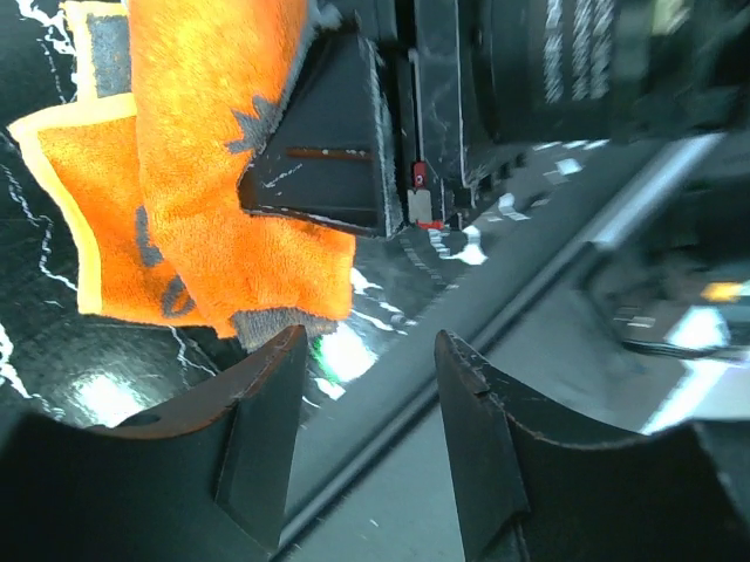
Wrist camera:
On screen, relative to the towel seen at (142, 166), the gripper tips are lower.
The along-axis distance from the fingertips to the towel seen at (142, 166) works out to 0.062 metres.
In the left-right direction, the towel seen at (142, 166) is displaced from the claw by 0.087 metres to the left.
